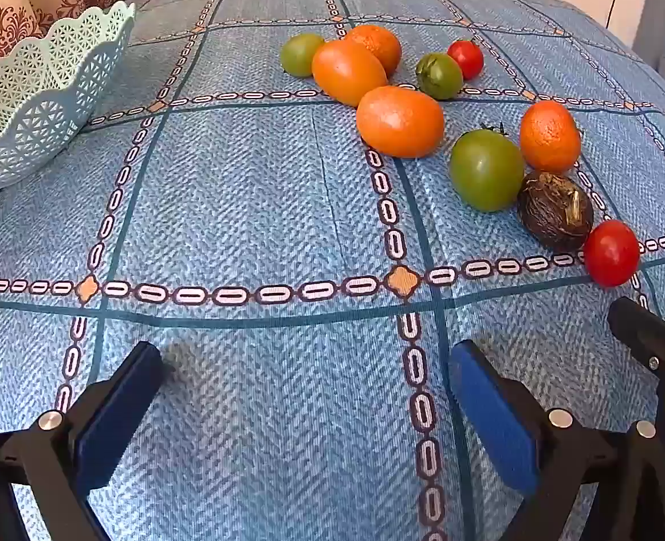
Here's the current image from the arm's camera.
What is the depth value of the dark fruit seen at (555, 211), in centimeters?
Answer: About 12.7 cm.
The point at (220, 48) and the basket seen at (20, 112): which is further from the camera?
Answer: The point at (220, 48).
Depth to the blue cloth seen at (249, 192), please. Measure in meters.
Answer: About 0.151 m.
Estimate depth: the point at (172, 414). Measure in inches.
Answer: About 4.0 in.
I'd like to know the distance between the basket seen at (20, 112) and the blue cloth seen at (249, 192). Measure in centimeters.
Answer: About 12.0 cm.
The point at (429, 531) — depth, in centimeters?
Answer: About 8.6 cm.
